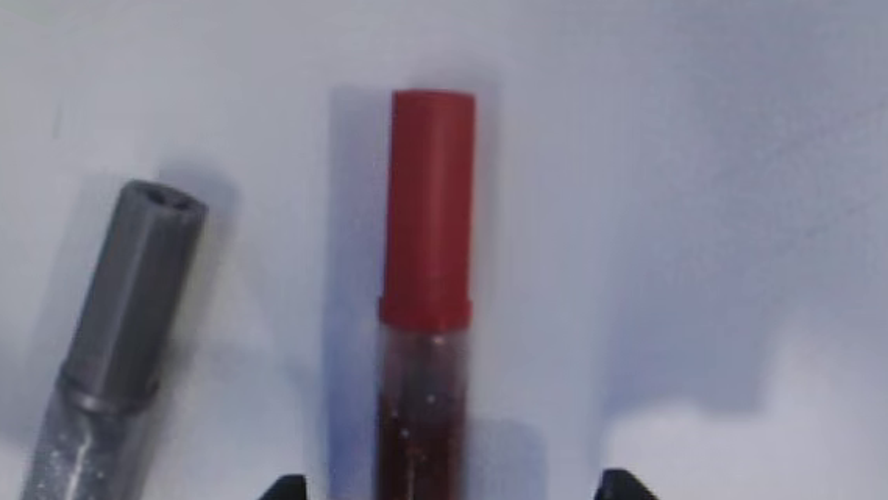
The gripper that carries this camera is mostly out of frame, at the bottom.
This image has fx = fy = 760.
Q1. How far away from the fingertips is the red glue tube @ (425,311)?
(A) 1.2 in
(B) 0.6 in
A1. A

